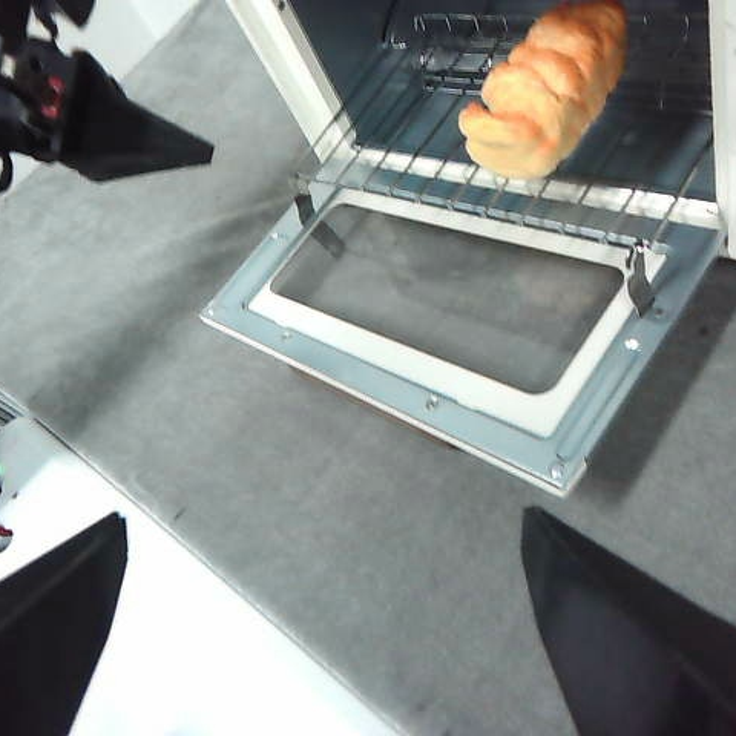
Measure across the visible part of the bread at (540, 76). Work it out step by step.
Real size ≈ 5.7 cm
Opposite edges: (509, 53), (596, 117)
Apparent size = √((596 - 509)² + (117 - 53)²) = 108 px
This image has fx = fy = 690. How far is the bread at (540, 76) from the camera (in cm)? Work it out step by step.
Distance from the camera = focal length × real size / apparent size = 690 × 5.7 / 108 = 36.4 cm
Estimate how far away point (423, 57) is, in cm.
53.5
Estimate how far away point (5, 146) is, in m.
0.39
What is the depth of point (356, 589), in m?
0.38
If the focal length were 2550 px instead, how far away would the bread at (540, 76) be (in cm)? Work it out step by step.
Distance from the camera = focal length × real size / apparent size = 2550 × 5.7 / 108 = 134.6 cm
